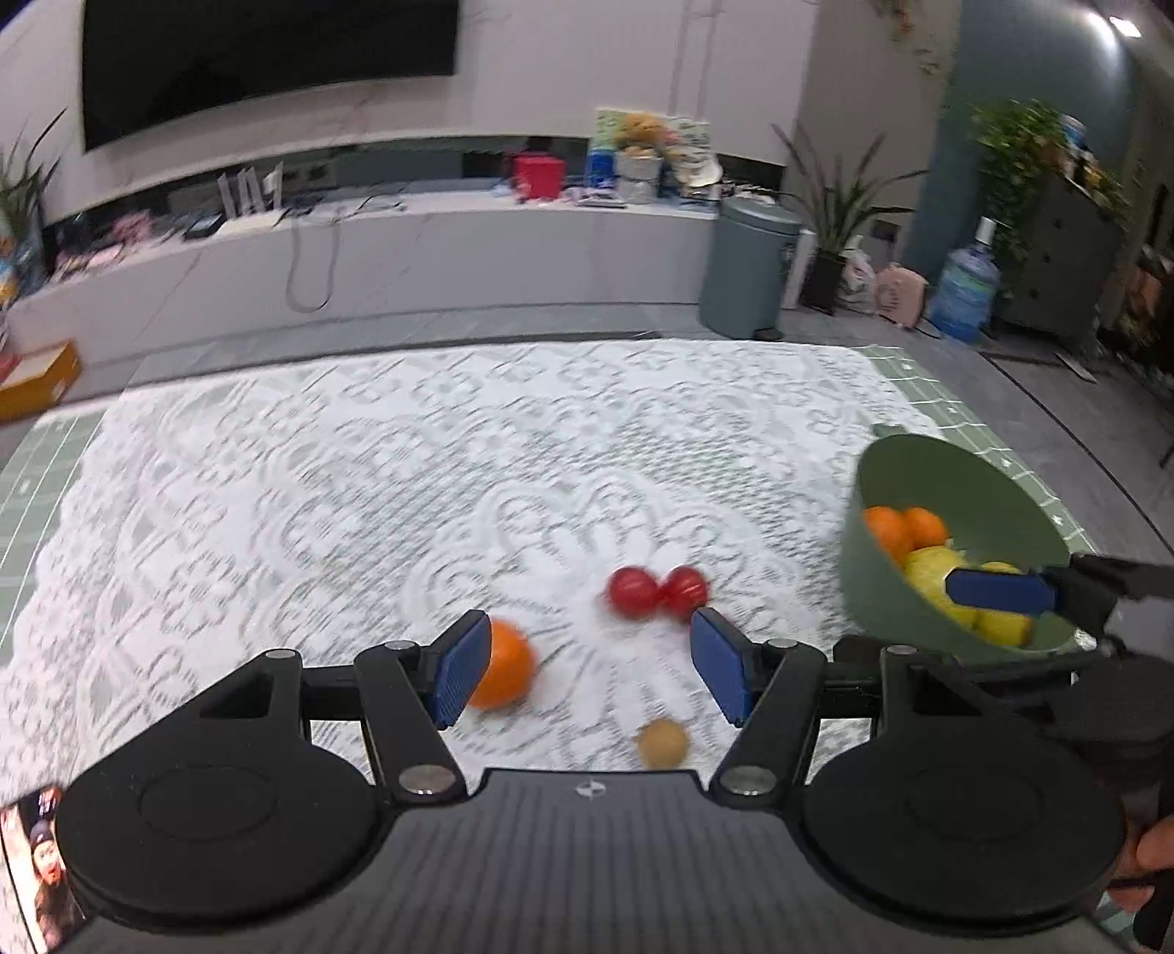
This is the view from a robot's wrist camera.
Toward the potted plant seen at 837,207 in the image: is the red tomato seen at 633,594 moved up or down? Up
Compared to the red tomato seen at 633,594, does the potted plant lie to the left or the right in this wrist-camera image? Right
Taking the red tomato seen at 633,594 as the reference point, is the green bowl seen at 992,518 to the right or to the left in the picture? Right
